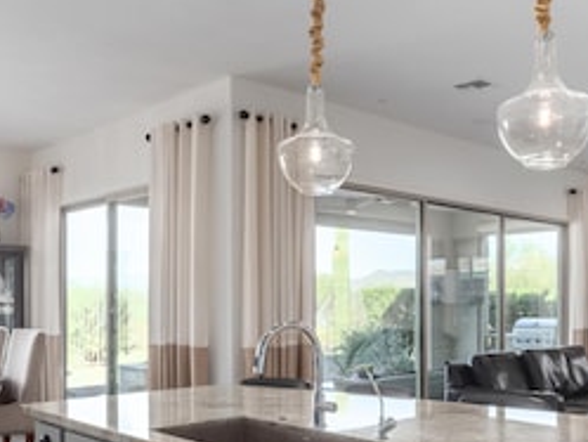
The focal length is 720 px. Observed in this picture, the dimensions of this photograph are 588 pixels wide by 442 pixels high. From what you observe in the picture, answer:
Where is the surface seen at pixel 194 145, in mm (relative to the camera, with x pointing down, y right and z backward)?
(-516, -695, -5245)

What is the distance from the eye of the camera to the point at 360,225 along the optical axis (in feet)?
20.6

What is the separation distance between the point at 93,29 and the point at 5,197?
12.0ft

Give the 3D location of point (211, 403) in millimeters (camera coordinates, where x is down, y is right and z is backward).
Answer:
(768, -343, -2967)

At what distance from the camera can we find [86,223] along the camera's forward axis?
701 cm

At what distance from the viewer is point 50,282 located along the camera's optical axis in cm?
692

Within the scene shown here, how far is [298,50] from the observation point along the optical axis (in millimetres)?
4643

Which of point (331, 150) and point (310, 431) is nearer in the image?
point (310, 431)

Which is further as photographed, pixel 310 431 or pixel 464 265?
pixel 464 265

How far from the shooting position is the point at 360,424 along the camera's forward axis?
8.02 ft

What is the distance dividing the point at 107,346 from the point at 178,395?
143 inches

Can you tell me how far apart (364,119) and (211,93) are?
138 cm

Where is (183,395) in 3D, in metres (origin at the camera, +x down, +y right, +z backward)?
(0.80, -0.50, -3.23)

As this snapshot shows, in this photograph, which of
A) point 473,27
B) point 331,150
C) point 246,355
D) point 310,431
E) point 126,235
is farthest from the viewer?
point 126,235

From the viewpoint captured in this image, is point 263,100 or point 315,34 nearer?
point 315,34

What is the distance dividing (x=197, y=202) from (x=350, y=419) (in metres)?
2.91

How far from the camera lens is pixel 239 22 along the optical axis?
4201 millimetres

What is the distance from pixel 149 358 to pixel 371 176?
2337 millimetres

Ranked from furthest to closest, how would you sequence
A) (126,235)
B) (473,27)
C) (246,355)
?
(126,235) → (246,355) → (473,27)

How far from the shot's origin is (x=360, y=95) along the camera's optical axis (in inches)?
220

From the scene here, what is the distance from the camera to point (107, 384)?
6652mm

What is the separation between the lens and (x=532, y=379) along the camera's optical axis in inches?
233

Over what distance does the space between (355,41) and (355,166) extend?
1598 mm
